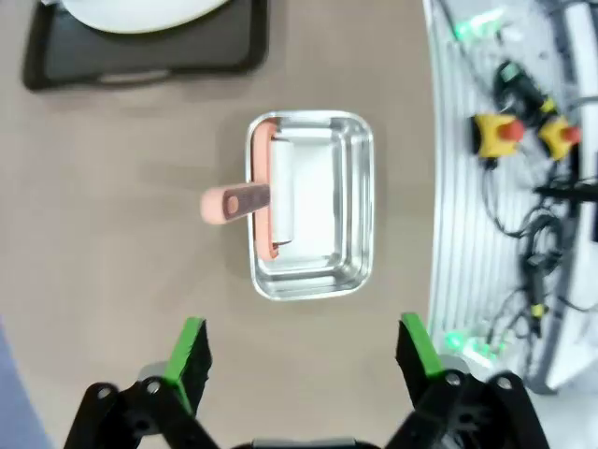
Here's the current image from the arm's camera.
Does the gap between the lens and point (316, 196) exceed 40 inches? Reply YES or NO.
NO
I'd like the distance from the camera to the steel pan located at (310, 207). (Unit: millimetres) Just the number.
385
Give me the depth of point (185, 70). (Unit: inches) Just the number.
12.7
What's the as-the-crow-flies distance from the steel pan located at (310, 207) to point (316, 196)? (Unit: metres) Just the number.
0.013
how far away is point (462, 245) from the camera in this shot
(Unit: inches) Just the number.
24.3
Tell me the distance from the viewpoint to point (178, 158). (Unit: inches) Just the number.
13.5
